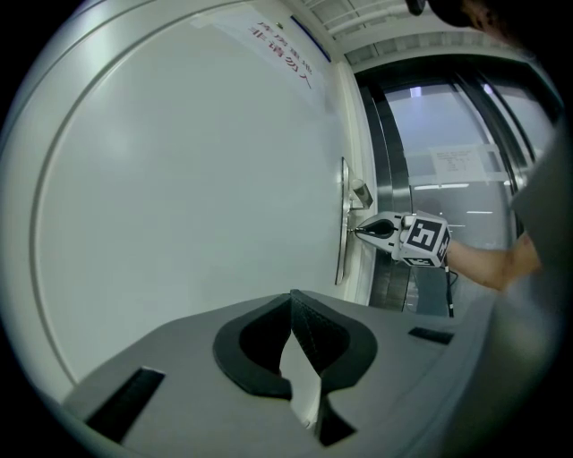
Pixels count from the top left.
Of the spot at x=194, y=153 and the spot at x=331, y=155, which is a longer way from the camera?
The spot at x=331, y=155.
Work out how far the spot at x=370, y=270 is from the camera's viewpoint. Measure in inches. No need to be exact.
15in.
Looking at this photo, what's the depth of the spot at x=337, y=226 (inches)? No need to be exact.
12in.
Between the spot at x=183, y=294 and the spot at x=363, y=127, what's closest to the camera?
The spot at x=183, y=294.
